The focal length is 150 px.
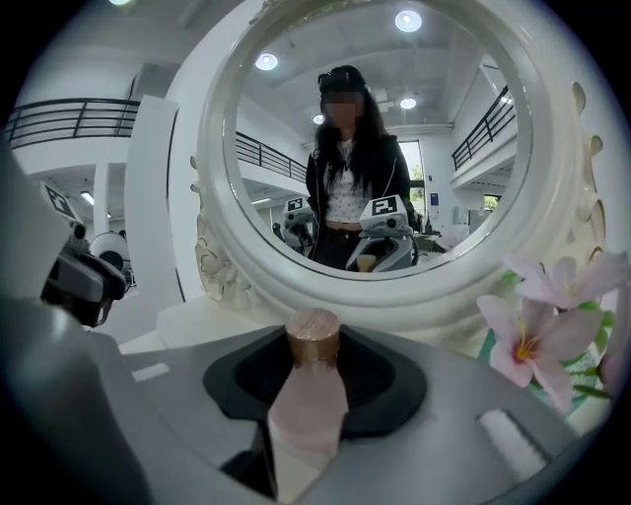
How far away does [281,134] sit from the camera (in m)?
3.915

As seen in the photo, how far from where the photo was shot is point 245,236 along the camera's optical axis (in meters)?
0.183

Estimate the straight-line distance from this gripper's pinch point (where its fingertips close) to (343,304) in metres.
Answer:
0.039

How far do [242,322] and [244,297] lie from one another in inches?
1.79

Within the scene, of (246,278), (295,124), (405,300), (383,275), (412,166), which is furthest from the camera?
(412,166)

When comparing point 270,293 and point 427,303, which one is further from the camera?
point 270,293

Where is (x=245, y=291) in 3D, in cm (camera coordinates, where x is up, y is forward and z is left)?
(-6.1, 21.0, 10.6)

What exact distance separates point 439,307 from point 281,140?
5.401 meters

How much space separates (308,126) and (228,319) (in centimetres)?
564.8

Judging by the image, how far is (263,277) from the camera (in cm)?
16.4

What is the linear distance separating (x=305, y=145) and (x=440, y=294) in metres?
6.116

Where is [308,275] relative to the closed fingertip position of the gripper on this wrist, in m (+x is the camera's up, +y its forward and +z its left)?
(0.027, 0.052, 0.001)

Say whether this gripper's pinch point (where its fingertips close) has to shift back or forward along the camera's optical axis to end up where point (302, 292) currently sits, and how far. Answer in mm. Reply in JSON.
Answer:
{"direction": "forward", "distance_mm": 39}

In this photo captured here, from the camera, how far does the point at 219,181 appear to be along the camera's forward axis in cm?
19.8

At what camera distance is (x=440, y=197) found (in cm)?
438.0

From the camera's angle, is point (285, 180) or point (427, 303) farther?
point (285, 180)

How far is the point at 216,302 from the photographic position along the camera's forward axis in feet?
0.873

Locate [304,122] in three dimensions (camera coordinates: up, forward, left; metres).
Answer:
(4.081, 3.844, 0.367)

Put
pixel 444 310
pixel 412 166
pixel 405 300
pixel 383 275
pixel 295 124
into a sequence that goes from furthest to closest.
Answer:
pixel 412 166 > pixel 295 124 > pixel 383 275 > pixel 405 300 > pixel 444 310

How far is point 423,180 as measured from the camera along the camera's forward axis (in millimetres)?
4558

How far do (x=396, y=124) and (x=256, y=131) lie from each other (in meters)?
4.796

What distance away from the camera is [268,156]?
3855 millimetres

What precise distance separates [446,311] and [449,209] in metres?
6.579

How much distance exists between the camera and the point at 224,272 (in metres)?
0.228

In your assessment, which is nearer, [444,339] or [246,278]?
[444,339]

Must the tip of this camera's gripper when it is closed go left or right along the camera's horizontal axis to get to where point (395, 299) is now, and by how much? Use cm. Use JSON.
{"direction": "right", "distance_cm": 7.1}

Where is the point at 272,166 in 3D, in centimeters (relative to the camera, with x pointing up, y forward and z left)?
(259.5, 407.1, 131.0)
